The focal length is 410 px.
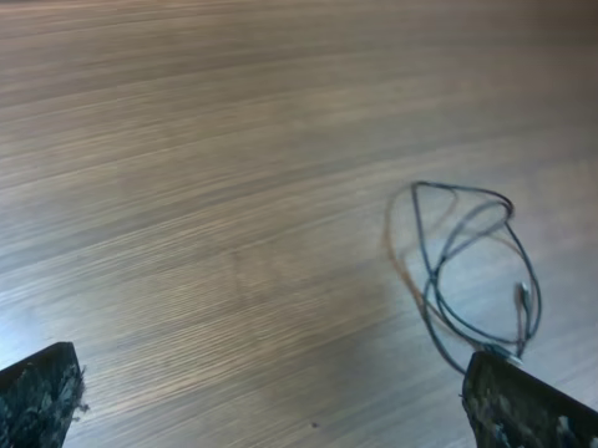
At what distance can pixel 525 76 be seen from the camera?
545 mm

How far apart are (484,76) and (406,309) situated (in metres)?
0.32

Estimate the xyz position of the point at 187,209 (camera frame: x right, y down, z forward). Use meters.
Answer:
(-0.101, -0.013, 0.360)

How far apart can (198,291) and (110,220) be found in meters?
0.10

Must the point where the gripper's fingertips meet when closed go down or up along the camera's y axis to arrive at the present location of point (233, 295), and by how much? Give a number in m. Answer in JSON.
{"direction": "down", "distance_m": 0.029}

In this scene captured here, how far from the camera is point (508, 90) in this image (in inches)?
20.82

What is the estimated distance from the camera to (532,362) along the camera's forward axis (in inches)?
16.99

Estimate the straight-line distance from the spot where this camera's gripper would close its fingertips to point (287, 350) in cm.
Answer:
27.2

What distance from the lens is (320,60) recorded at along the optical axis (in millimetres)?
449

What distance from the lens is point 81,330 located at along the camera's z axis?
1.015 feet

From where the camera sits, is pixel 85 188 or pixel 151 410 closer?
pixel 151 410

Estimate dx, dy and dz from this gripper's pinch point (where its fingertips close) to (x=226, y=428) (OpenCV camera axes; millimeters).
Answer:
(-53, 133, 229)

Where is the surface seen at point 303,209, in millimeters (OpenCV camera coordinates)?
(3, -14, 396)

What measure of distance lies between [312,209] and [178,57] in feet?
0.66

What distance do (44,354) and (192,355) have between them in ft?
0.87

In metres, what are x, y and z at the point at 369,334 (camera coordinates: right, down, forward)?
(0.065, 0.104, 0.384)

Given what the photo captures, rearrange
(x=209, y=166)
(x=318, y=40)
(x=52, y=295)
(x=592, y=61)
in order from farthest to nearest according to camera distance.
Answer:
(x=592, y=61), (x=318, y=40), (x=209, y=166), (x=52, y=295)

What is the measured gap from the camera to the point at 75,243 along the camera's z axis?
1.064ft

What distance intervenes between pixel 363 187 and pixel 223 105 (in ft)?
0.54

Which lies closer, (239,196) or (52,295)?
(52,295)

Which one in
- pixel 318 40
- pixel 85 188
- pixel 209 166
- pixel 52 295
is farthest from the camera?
pixel 318 40

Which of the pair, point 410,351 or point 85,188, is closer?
point 85,188

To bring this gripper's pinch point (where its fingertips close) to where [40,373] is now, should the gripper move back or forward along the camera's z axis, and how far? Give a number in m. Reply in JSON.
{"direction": "back", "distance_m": 0.018}

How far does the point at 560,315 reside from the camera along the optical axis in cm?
45.9

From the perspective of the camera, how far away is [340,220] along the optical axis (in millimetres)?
405

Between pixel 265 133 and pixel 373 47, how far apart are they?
7.15 inches

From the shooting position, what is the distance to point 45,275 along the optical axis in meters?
0.31
